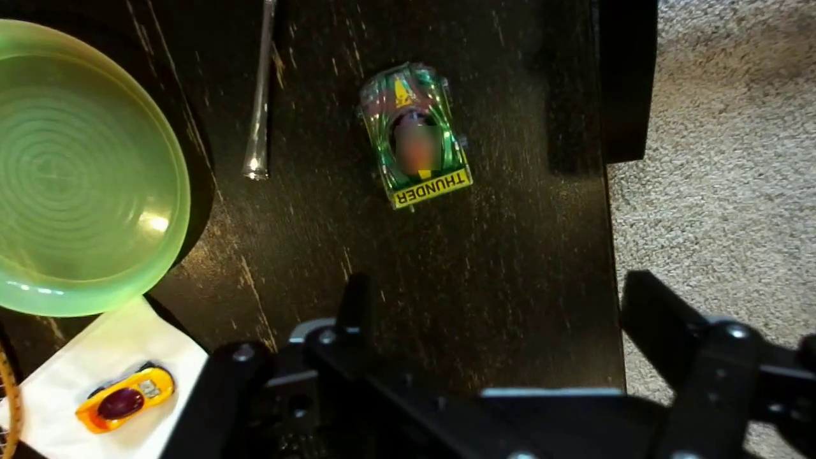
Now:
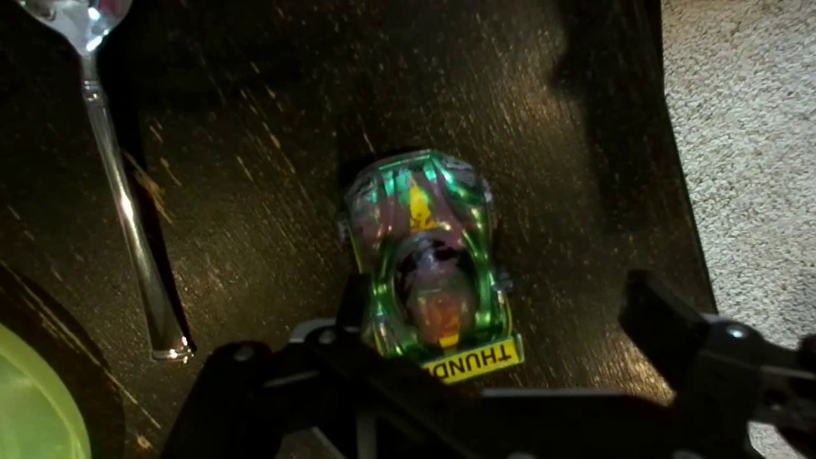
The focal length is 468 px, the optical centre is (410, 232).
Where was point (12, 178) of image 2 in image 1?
[204, 35]
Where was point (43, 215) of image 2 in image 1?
[212, 62]
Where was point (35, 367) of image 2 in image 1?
[179, 150]
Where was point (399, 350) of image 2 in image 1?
[399, 180]
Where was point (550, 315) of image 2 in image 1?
[498, 221]
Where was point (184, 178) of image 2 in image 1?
[299, 62]
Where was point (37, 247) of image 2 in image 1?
[202, 80]
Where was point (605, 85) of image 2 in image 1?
[563, 74]
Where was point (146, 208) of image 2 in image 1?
[271, 74]
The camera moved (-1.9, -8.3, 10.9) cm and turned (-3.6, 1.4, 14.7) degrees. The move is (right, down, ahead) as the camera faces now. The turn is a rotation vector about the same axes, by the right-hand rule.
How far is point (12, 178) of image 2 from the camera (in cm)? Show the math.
In image 1: (204, 35)
Lens distortion: small
Without the rotation = (204, 35) rotated by (3.6, -1.4, -14.7) degrees = (136, 60)
Shift in x = 136 - 12 = 124 px
Pixels from centre = 136 - 410 = -274 px
Depth = (focal length × move right - pixels from centre × move ahead) / shift = (468 × (-1.9) - (-274) × 10.9) / 124 = (-889.2 - (-2986.6)) / 124 = 2097.4 / 124 = 16.9 cm
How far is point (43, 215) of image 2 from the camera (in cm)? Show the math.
In image 1: (212, 62)
Lens distortion: small
Without the rotation = (212, 62) rotated by (3.6, -1.4, -14.7) degrees = (152, 86)
Shift in y = 86 - 215 = -129 px
Pixels from centre = 86 - 232 = -146 px
Depth = (focal length × move down - pixels from centre × move ahead) / shift = (468 × (-8.3) - (-146) × 10.9) / (-129) = (-3884.4 - (-1591.4)) / (-129) = -2293 / (-129) = 17.8 cm
